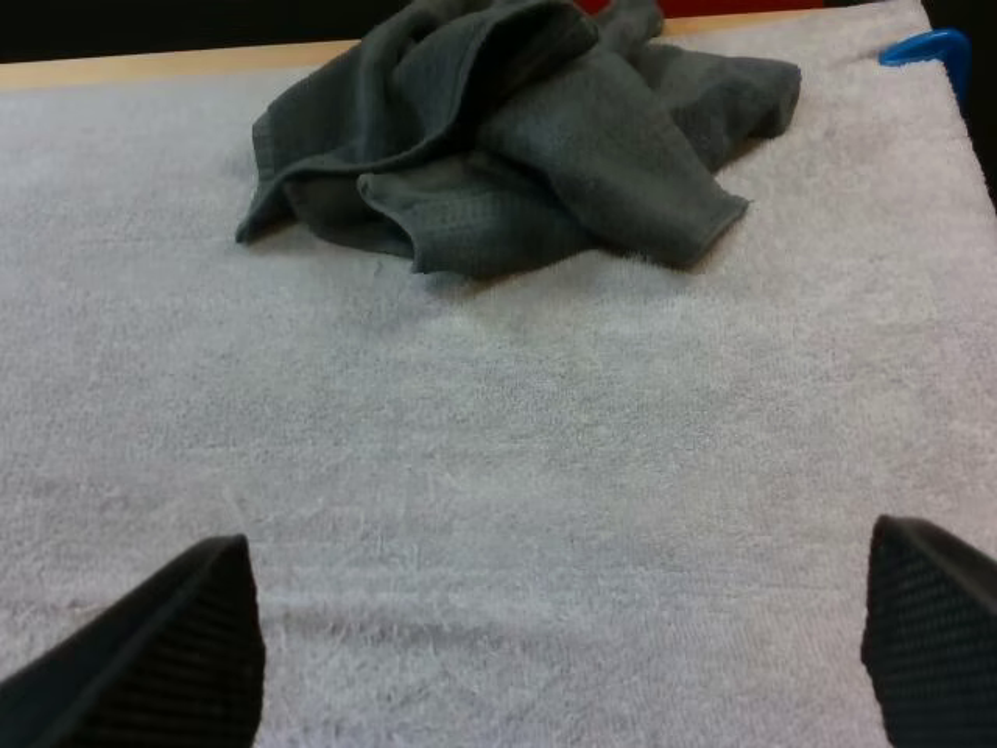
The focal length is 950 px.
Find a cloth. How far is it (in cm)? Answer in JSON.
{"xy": [483, 141], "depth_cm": 51.2}
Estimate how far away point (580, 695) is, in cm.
33.4
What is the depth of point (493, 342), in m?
0.466
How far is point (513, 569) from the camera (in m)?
0.373
